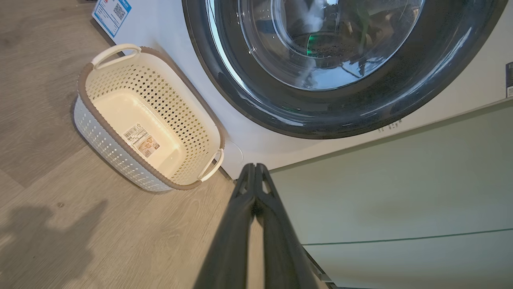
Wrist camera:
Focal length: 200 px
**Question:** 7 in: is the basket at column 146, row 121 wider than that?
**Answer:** yes

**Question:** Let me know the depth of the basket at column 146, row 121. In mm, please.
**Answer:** 505 mm

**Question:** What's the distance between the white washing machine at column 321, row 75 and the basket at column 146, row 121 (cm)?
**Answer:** 43.7 cm

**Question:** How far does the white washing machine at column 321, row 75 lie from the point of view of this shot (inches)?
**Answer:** 14.9 in

